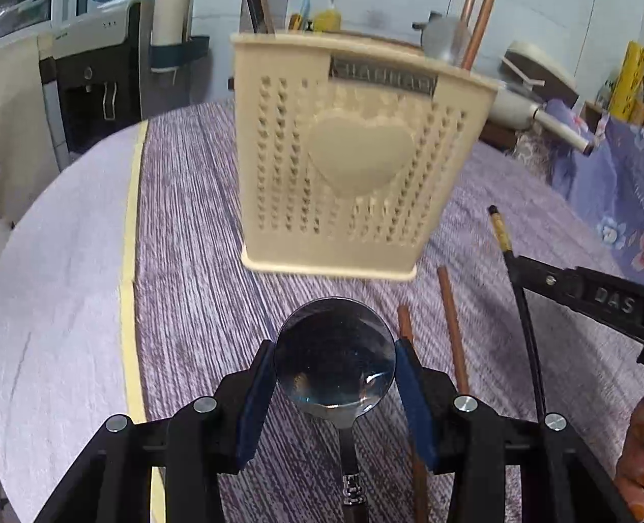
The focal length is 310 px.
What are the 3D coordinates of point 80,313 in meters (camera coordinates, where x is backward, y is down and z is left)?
(-0.167, 0.035, 0.170)

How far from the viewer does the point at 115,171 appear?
296 millimetres

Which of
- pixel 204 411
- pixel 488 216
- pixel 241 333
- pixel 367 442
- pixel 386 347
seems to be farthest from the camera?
pixel 488 216

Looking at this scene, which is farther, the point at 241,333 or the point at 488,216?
the point at 488,216

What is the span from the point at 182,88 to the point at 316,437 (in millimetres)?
941

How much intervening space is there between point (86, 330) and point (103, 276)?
1.92 inches

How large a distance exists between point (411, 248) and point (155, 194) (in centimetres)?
24.3

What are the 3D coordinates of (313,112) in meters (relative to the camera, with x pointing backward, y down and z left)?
(-0.140, -0.073, 0.005)

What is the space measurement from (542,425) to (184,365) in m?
0.170

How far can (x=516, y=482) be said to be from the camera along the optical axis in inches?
4.75

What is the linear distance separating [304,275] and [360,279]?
0.133 feet

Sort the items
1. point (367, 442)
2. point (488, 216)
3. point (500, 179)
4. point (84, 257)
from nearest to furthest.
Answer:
point (367, 442)
point (84, 257)
point (488, 216)
point (500, 179)

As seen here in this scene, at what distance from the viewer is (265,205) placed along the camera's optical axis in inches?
7.20

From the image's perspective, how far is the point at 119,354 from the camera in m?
0.155

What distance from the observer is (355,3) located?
0.838m

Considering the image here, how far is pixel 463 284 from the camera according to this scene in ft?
0.769

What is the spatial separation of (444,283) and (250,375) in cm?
18.1

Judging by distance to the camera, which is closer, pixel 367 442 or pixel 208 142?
pixel 367 442

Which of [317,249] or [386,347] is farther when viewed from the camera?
[317,249]

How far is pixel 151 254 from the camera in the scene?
217mm

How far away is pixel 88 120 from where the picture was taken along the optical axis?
0.622m

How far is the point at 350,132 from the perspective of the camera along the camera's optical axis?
147mm

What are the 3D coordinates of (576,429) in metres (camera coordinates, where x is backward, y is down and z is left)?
(-0.141, 0.119, -0.179)
